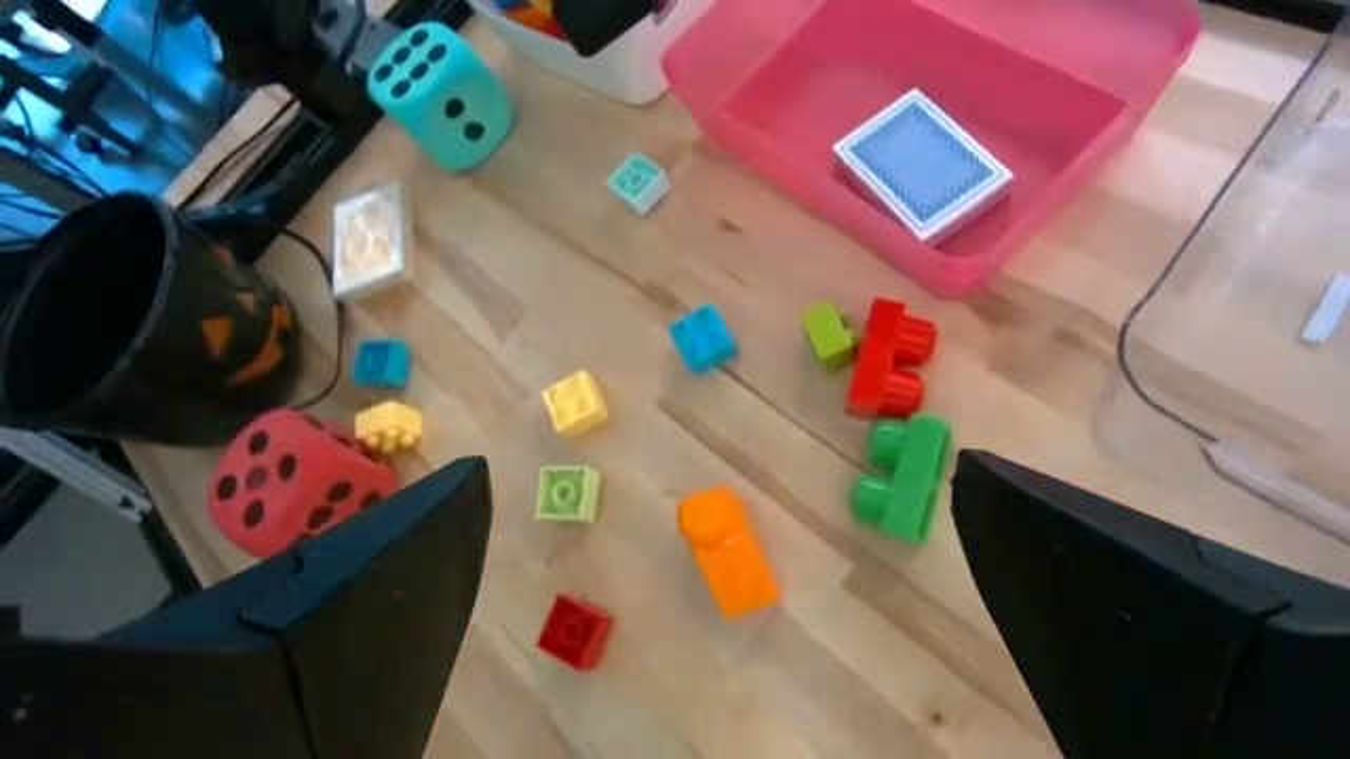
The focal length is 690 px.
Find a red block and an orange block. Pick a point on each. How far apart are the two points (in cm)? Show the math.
Red block: pixel (579, 623), depth ~ 38.8 cm
Orange block: pixel (714, 523), depth ~ 35.0 cm
Difference in the image plane ~ 9.8 cm
Depth difference = 38.8 - 35.0 = 3.8 cm
Straight-line distance = sqrt(difference in the image plane**2 + depth difference**2) = sqrt(9.8**2 + 3.8**2) = 10.5 cm
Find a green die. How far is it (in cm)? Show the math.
Pixel: (570, 483)
Edges: (536, 494), (598, 494)
Size in the image = 598 - 536 = 62 px
True size ~ 3.8 cm
Depth = focal length * true size / size in the image = 690 * 3.8 / 62 = 42.3 cm
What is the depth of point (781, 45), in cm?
51.2
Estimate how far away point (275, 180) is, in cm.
62.0
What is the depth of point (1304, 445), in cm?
32.6
